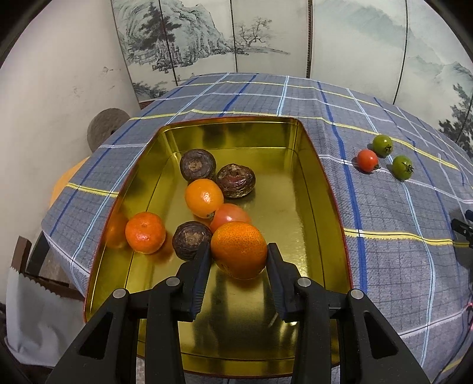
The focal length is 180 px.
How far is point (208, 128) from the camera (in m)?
0.211
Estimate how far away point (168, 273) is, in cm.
14.1
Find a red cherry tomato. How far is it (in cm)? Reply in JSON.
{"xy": [367, 159], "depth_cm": 18.5}
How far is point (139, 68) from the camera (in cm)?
103.9
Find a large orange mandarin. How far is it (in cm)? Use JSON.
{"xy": [239, 250], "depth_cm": 10.4}
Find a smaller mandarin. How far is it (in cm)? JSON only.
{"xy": [145, 232], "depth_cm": 13.6}
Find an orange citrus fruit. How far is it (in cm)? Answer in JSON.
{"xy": [204, 198], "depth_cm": 15.5}
